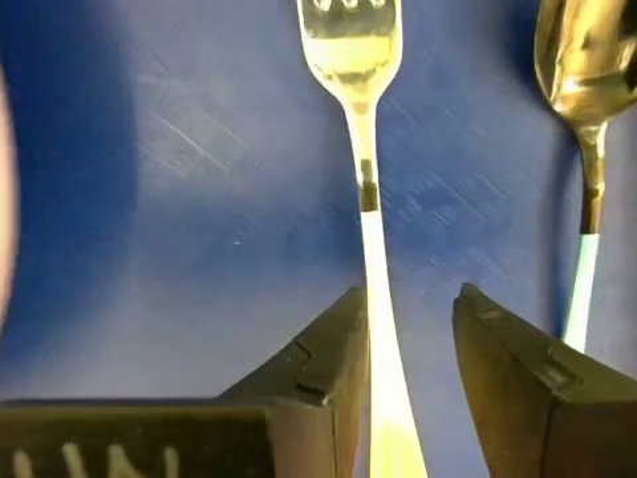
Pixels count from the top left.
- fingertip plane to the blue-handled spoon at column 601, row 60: 0.7 in
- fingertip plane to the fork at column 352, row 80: 0.9 in
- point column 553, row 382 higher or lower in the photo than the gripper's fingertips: lower
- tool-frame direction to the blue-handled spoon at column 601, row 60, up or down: up
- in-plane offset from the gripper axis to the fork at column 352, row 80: left: 0.7 in / up: 2.2 in
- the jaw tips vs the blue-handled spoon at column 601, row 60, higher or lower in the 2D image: lower
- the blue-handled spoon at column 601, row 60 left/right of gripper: right
